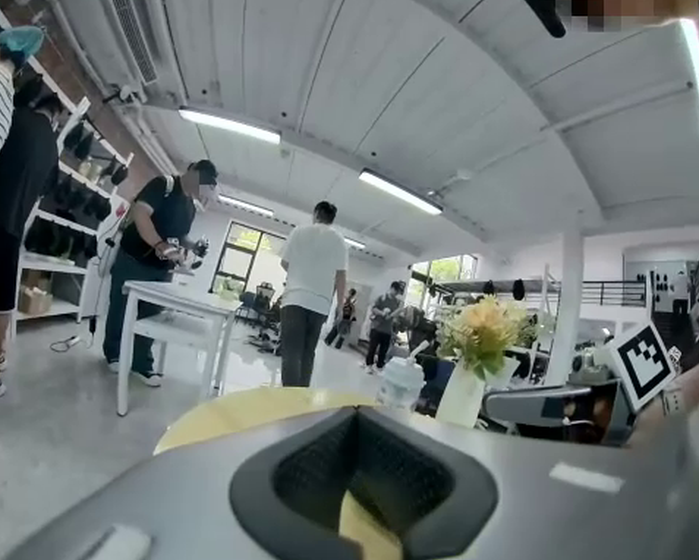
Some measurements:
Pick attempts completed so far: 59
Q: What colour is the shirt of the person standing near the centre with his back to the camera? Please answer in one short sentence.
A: The shirt is white.
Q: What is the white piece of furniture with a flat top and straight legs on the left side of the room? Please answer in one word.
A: Table
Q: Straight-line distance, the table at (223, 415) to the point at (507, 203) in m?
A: around 3.71 metres
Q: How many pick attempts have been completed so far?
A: 59 pick attempts
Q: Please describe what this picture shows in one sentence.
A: The picture shows a bright indoor workspace with several people standing about, a white table, shelving and a bunch of flowers, seen from behind a dark gripper.
